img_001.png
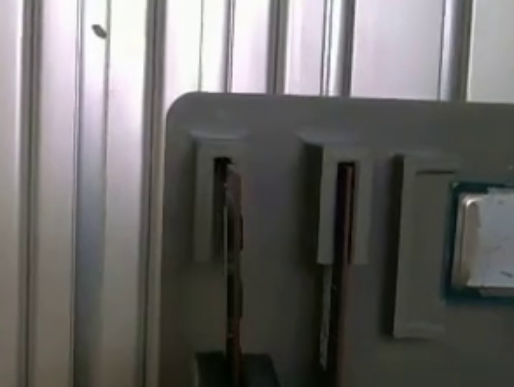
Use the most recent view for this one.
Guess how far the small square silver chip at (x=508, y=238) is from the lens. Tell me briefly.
The depth is 22.1cm.
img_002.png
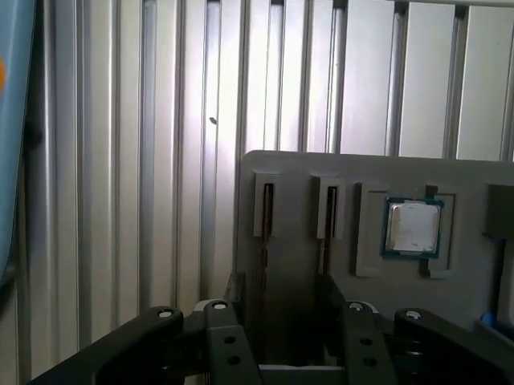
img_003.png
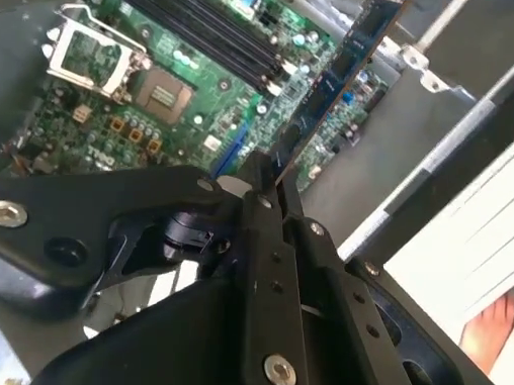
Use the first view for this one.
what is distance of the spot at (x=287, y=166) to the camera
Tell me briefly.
Depth: 21.9cm.
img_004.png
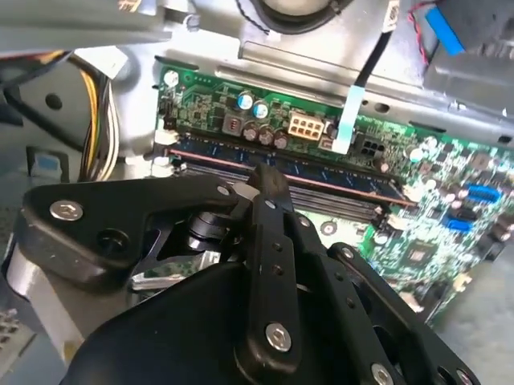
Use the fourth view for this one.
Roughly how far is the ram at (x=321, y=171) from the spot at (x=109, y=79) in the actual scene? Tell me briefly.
Close to 13.2cm.
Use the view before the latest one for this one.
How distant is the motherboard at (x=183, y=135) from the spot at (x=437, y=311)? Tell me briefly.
Roughly 38.0cm in a straight line.
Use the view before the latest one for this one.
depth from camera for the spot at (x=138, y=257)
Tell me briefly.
The spot at (x=138, y=257) sits about 9.9cm away.
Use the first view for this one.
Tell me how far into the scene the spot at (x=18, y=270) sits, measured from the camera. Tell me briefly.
The spot at (x=18, y=270) sits about 21.9cm away.
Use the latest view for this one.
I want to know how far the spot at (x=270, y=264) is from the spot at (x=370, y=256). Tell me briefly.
roughly 17.3cm
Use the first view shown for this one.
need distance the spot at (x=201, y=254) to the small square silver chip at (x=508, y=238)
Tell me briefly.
Around 9.4cm, point to point.
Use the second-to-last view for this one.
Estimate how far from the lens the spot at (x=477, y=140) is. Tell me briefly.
Close to 20.3cm.
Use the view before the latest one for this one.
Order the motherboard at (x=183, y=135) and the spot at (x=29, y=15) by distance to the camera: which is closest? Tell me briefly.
The closer one is the spot at (x=29, y=15).
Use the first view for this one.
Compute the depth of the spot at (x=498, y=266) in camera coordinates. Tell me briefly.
22.2cm, roughly.
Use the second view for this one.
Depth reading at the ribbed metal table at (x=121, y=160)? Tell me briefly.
The depth is 20.3cm.
